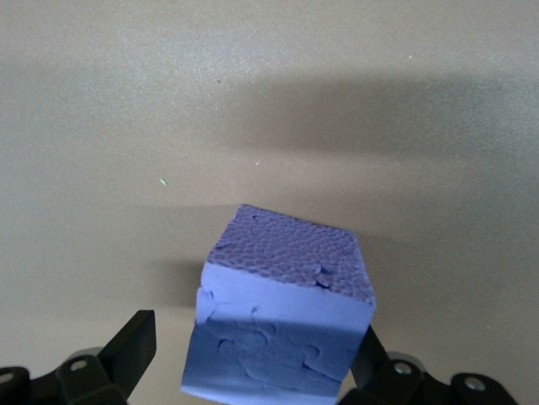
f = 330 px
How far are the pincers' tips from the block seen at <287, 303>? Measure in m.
0.06 m away.
